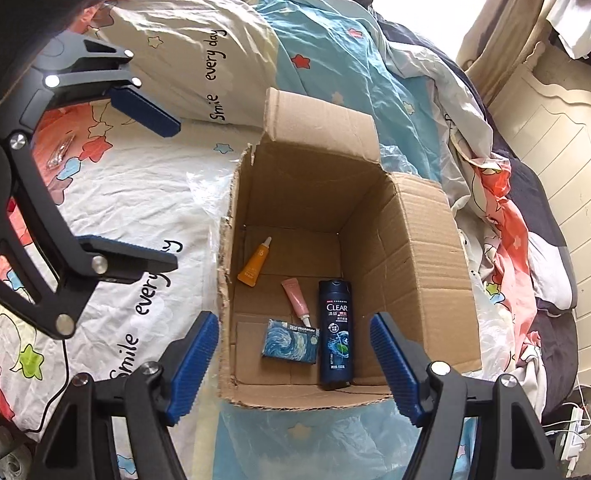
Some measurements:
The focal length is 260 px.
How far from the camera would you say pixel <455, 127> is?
45.2 cm.

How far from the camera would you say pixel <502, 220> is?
46.6 cm.

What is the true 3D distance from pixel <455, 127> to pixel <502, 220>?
24.3 cm.

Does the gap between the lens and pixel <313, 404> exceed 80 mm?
Yes.

